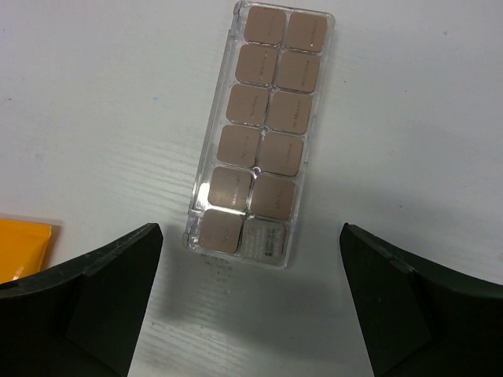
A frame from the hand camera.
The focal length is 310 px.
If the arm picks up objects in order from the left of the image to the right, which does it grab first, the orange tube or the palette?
the orange tube
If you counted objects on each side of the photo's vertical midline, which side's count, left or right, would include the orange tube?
left
